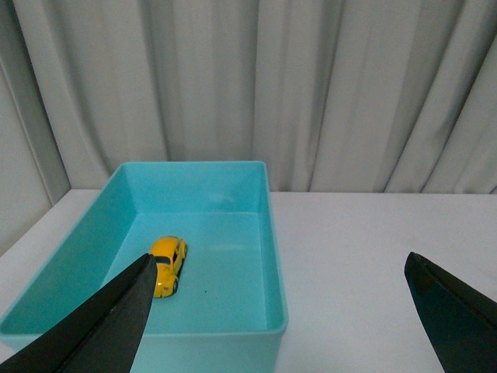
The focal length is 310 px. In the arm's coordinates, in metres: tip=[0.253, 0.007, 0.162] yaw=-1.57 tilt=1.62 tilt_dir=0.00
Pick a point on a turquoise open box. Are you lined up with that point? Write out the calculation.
Turquoise open box: at (276, 257)
Where the gripper would land if lowered vertically: below the picture
Offset right in the picture ≈ 0.021 m
Offset up in the picture ≈ 0.156 m
Picture right, in the arm's axes = (cos(yaw), sin(yaw)) = (cos(-1.57), sin(-1.57)) = (0.001, -1.000)
Picture up, in the arm's axes = (-sin(yaw), cos(yaw)) = (1.000, 0.001)
Move = offset right × picture right + offset up × picture up = 0.021 × (0.001, -1.000) + 0.156 × (1.000, 0.001) = (0.156, -0.021) m
Target = tip + move = (0.253, 0.007) + (0.156, -0.021) = (0.409, -0.014) m
Distance to move = √(0.156² + (-0.021)²) = 0.157 m
Lined up (within 0.02 m)? 0.157 ≥ 0.02, so no
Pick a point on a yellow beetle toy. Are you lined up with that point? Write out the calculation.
Yellow beetle toy: at (168, 265)
Where the gripper would land if lowered vertically: below the picture
Offset right in the picture ≈ -0.104 m
Offset up in the picture ≈ 0.224 m
Picture right, in the arm's axes = (cos(yaw), sin(yaw)) = (cos(-1.57), sin(-1.57)) = (0.001, -1.000)
Picture up, in the arm's axes = (-sin(yaw), cos(yaw)) = (1.000, 0.001)
Move = offset right × picture right + offset up × picture up = -0.104 × (0.001, -1.000) + 0.224 × (1.000, 0.001) = (0.224, 0.104) m
Target = tip + move = (0.253, 0.007) + (0.224, 0.104) = (0.477, 0.111) m
Distance to move = √(0.224² + 0.104²) = 0.247 m
Lined up (within 0.02 m)? 0.247 ≥ 0.02, so no
